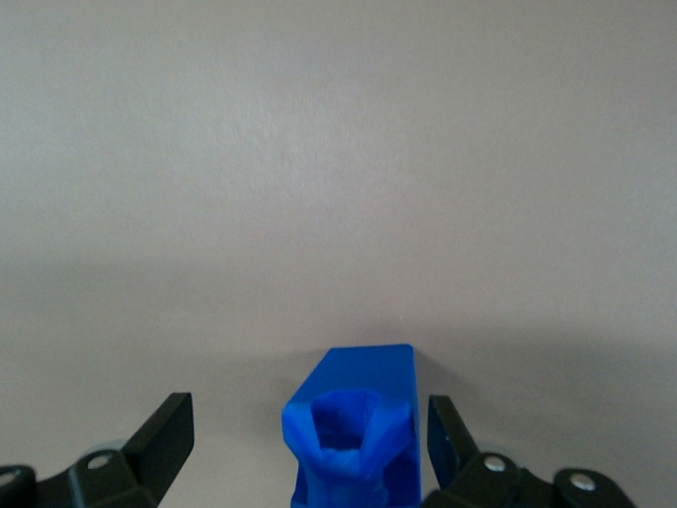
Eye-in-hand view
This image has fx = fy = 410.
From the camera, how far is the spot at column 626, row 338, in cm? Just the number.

19.6

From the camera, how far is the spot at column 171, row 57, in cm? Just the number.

22.9

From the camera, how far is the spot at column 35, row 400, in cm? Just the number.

25.1

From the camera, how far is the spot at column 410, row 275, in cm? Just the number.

21.2

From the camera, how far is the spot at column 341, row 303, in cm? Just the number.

21.8

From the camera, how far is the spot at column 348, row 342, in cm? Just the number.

21.8

